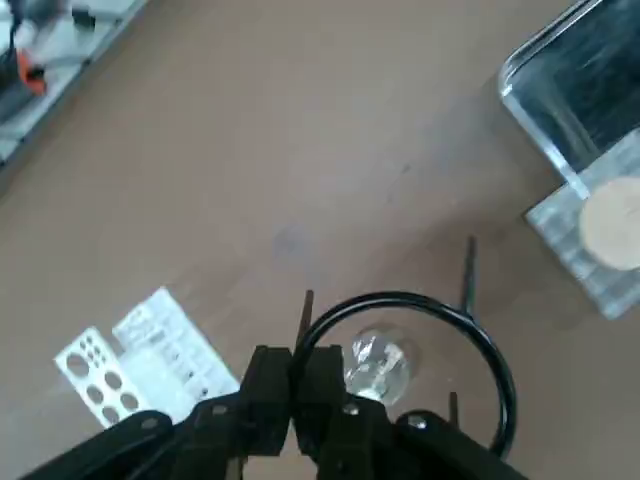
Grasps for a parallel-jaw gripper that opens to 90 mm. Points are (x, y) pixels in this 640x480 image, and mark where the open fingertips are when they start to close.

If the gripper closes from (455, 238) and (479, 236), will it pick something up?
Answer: No

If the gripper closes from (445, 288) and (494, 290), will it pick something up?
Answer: Yes

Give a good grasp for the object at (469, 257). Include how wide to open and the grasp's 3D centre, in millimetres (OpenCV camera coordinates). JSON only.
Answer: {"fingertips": [[452, 270], [485, 272]], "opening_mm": 32, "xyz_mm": [150, 28, 398]}

